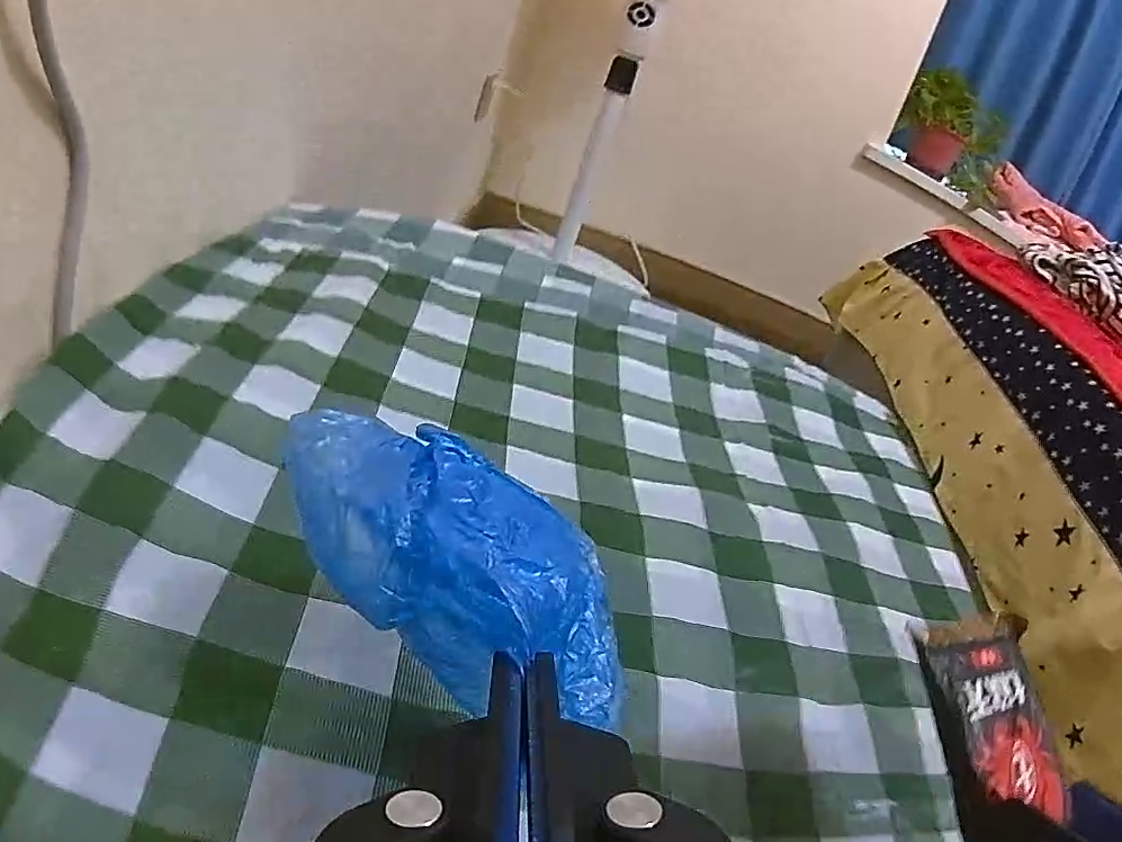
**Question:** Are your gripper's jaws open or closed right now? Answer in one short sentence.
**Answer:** My gripper's jaws are closed.

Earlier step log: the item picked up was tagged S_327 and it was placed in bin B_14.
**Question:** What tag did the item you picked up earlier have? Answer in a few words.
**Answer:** Tag S_327

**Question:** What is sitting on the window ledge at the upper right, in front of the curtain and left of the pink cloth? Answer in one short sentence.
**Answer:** It is a green plant in a reddish pot.

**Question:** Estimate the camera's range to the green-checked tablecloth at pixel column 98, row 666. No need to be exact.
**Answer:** roughly 171 millimetres

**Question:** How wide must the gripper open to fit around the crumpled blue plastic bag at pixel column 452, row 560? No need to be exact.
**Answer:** roughly 41 millimetres

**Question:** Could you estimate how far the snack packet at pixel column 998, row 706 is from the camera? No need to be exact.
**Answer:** roughly 149 millimetres

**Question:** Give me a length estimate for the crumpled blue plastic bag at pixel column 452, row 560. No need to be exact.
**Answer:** roughly 91 millimetres

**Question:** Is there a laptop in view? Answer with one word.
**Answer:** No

